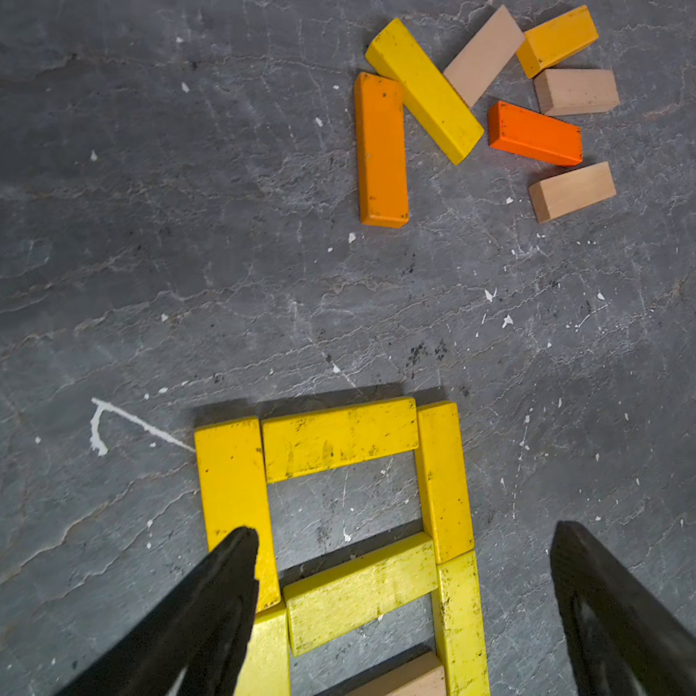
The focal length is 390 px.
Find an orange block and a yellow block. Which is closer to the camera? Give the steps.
Orange block: pixel (526, 134), depth ≈ 30.3 cm
Yellow block: pixel (395, 54), depth ≈ 25.4 cm
Comparison: 25.4 < 30.3
Closer: yellow block
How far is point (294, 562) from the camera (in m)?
0.218
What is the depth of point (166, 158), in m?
0.204
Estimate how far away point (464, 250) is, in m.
0.285
